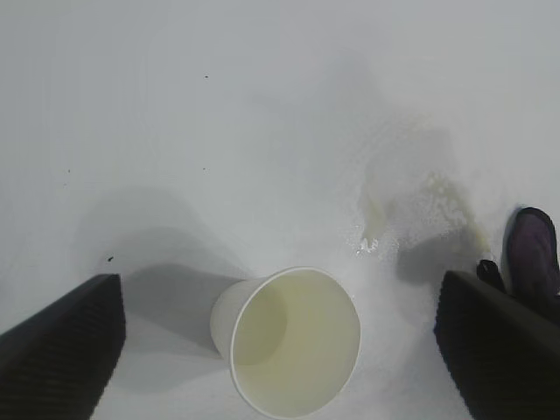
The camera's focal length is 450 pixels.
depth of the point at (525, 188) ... 427mm
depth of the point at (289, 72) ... 340mm
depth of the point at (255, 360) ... 296mm
